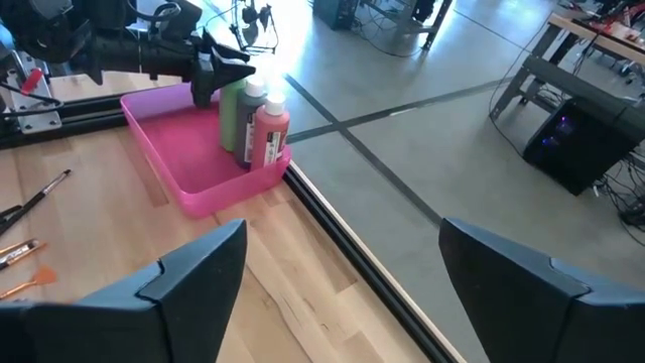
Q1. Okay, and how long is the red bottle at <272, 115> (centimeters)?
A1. ~11.1 centimeters.

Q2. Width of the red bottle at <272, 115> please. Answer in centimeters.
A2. ~4.7 centimeters.

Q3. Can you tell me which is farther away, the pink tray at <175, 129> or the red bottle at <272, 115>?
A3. The pink tray.

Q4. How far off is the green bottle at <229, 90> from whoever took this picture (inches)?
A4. ~19.7 inches.

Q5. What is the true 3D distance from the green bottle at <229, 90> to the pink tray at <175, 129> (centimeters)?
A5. ~17.0 centimeters.

